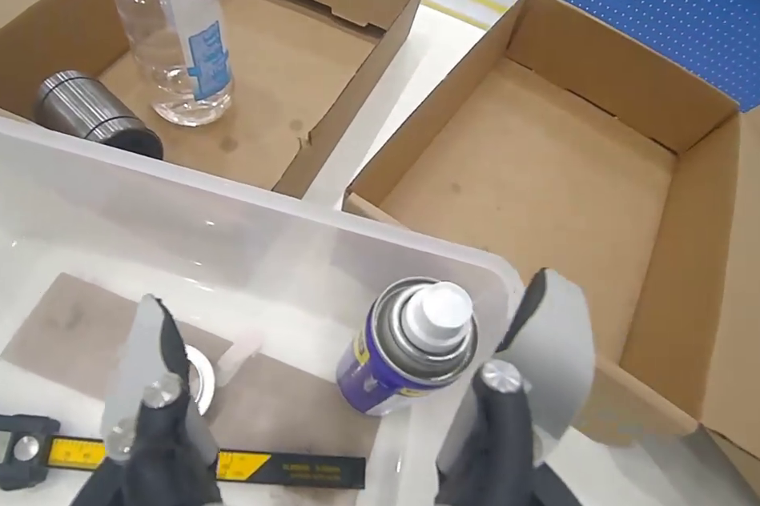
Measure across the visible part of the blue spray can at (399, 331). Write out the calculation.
Real size ≈ 4.1 cm
Edge pixels: (382, 292), (427, 394)
Size in the image = √((427 - 382)² + (394 - 292)²) = 111 px
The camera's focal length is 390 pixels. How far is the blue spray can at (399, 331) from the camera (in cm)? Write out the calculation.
Distance = focal length · real size / size in the image = 390 · 4.1 / 111 = 14.4 cm
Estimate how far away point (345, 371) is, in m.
0.199
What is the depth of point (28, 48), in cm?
24.9
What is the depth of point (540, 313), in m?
0.092
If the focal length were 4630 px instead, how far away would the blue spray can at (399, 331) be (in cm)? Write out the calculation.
Distance = focal length · real size / size in the image = 4630 · 4.1 / 111 = 171.0 cm
